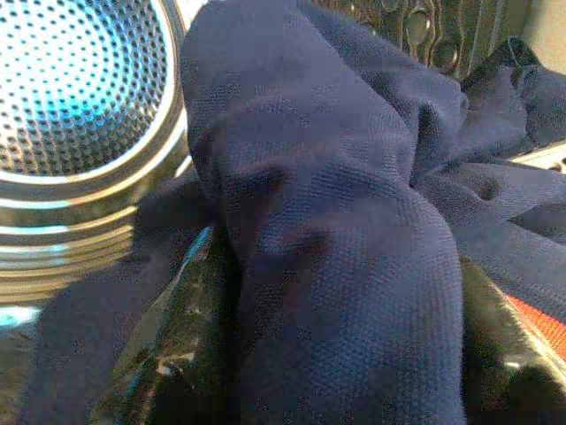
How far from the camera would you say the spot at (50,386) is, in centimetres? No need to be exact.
It's roughly 8 centimetres from the lens.
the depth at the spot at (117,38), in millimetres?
It's 480 millimetres away.
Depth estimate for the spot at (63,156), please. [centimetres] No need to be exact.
Its depth is about 48 centimetres.
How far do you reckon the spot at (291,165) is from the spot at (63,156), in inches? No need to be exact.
approx 20 inches
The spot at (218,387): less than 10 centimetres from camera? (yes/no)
Yes.
